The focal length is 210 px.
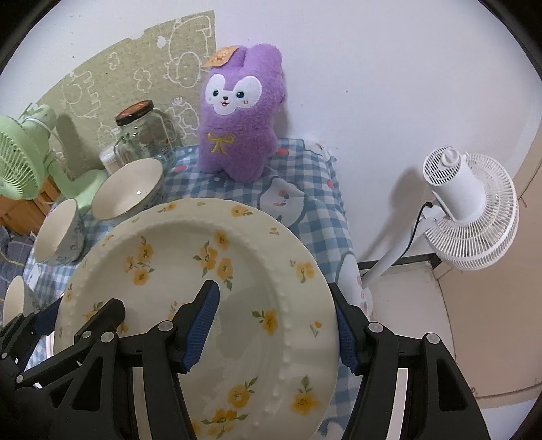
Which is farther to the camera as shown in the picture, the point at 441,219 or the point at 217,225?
the point at 441,219

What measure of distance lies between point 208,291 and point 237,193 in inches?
8.67

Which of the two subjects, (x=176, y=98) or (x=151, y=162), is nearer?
(x=151, y=162)

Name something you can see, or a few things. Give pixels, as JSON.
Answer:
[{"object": "white floor fan", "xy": [467, 210]}]

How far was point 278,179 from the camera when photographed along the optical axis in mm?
313

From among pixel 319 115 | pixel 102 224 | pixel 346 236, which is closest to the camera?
pixel 346 236

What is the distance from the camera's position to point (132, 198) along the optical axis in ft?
0.911

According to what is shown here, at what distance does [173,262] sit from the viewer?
14.5 centimetres

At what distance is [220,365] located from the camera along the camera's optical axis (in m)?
0.105

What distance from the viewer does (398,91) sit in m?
0.287

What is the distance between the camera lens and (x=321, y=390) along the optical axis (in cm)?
6.8

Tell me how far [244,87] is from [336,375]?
0.310 metres

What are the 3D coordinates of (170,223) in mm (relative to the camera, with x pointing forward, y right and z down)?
(145, -75, -7)

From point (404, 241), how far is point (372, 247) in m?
0.356

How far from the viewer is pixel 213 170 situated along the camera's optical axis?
12.65 inches

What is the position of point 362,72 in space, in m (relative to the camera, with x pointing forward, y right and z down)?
(0.268, 0.170, -0.292)

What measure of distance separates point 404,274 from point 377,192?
71.3 cm

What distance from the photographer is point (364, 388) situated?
4.8 cm
